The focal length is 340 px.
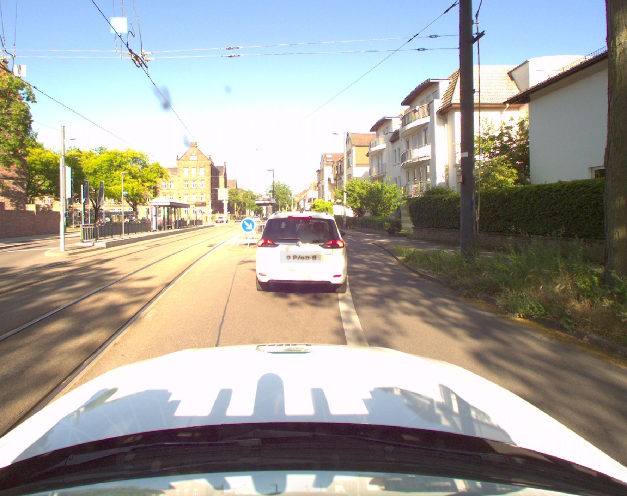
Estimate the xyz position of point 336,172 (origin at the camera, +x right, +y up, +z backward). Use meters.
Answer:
(4.00, 14.04, -63.45)

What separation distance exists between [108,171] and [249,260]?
50631 mm

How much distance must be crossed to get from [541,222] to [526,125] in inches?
476

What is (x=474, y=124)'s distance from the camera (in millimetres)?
8855

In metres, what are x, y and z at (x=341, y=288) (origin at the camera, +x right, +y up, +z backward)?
(0.48, -0.72, -6.55)

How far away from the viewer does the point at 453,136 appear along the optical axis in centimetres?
2396

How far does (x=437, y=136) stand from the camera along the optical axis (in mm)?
25085

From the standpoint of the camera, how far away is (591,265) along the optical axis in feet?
18.3

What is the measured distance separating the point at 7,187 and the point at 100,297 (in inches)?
1382

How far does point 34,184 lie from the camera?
51269 mm

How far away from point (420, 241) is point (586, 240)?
11.6 m

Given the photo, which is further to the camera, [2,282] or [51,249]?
[51,249]

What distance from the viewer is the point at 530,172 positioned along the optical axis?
17785 mm

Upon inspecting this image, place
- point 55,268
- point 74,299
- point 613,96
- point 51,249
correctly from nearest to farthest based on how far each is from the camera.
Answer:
point 613,96 → point 74,299 → point 55,268 → point 51,249

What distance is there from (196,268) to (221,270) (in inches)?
37.6

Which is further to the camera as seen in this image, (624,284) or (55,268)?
(55,268)

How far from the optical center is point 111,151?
48181 millimetres

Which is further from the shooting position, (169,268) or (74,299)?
(169,268)

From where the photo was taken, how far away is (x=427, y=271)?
9.37 m

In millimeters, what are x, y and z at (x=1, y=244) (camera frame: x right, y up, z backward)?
(-19518, 169, -19510)

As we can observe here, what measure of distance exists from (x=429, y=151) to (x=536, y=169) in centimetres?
934

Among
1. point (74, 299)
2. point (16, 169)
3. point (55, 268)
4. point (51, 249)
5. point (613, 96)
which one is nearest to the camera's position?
point (613, 96)

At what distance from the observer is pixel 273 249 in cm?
646
